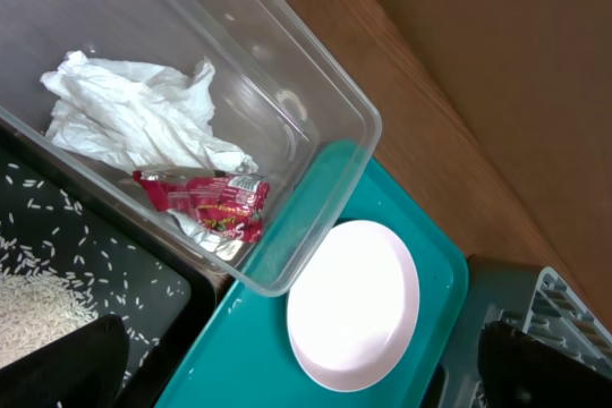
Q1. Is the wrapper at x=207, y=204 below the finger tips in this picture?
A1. no

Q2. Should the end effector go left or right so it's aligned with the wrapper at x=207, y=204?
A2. left

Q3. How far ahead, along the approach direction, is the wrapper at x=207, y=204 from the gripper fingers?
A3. 19.6 centimetres

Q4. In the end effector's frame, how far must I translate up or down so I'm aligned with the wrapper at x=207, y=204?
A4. down 5.8 centimetres

